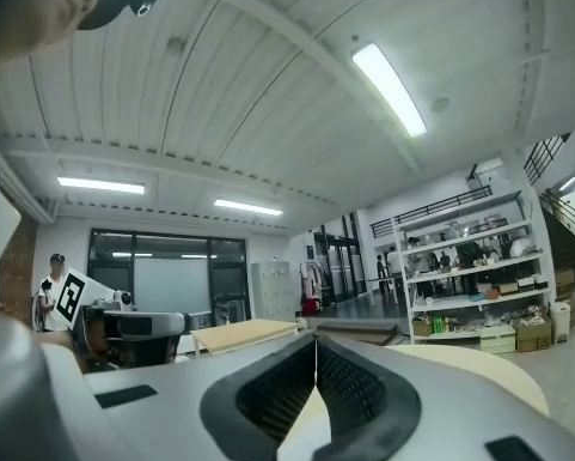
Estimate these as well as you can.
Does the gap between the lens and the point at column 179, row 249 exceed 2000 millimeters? yes
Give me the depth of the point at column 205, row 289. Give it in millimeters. 4038
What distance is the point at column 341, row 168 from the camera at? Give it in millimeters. 2768
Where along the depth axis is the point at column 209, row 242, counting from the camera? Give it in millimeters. 4427
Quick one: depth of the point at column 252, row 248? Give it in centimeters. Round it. 482
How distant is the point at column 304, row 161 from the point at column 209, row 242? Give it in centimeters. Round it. 312
